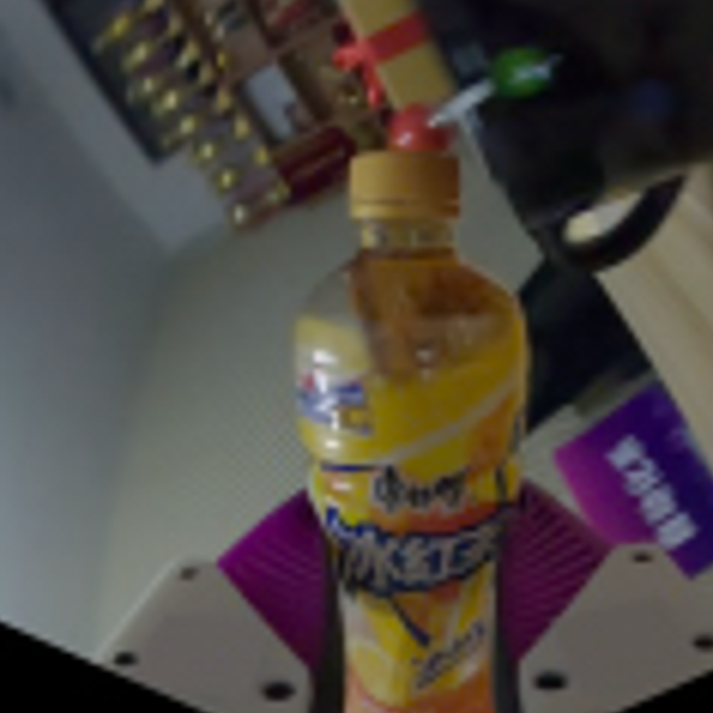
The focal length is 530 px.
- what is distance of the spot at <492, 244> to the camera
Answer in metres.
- Approximately 2.238 metres.
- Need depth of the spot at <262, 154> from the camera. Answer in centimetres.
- Approximately 322.2 centimetres.
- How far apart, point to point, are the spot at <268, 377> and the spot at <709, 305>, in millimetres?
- Approximately 2256 millimetres.
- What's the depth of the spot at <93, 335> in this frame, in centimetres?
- Approximately 286.0 centimetres.
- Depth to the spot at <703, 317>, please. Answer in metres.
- Approximately 0.260 metres.
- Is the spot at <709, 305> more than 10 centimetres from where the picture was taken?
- Yep.
